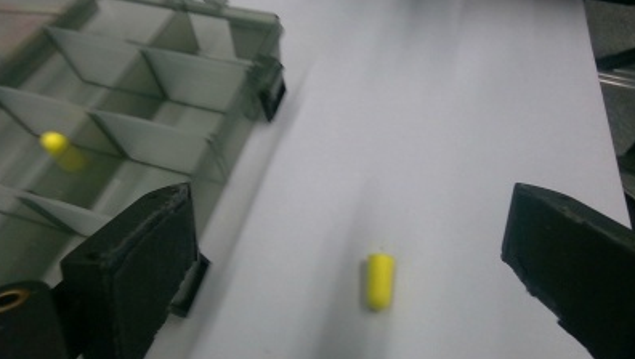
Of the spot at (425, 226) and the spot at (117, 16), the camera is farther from the spot at (117, 16).
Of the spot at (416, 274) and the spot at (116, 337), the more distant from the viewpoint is the spot at (416, 274).
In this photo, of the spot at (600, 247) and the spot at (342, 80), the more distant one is the spot at (342, 80).
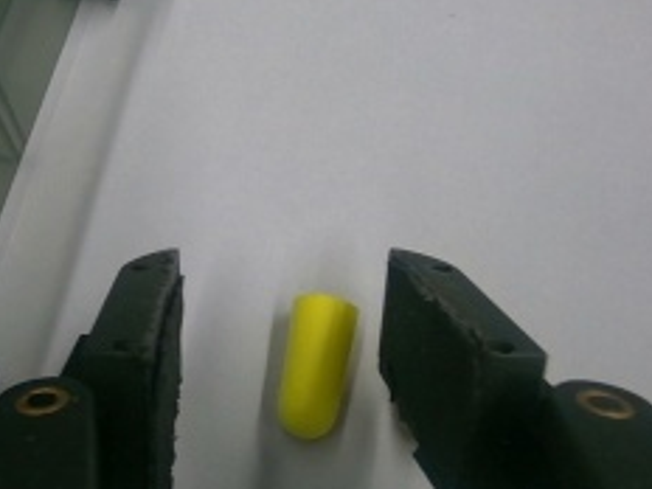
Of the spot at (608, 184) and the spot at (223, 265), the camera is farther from the spot at (608, 184).
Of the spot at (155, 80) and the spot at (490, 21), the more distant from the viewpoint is the spot at (490, 21).
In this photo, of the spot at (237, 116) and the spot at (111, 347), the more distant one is the spot at (237, 116).
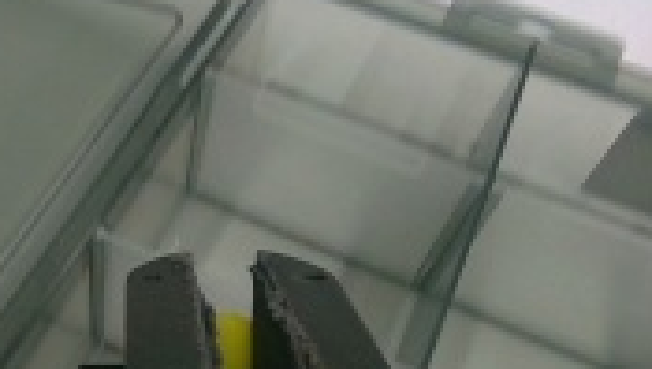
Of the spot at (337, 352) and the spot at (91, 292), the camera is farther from the spot at (91, 292).
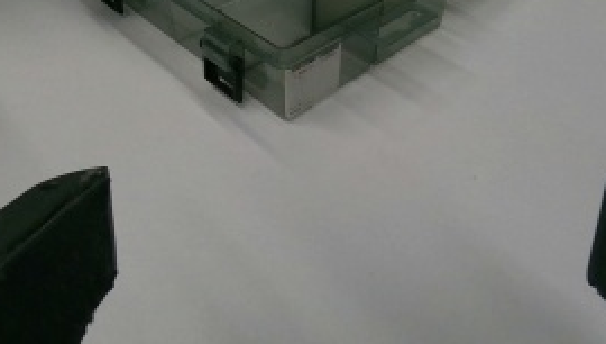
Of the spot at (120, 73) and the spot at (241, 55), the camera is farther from the spot at (120, 73).
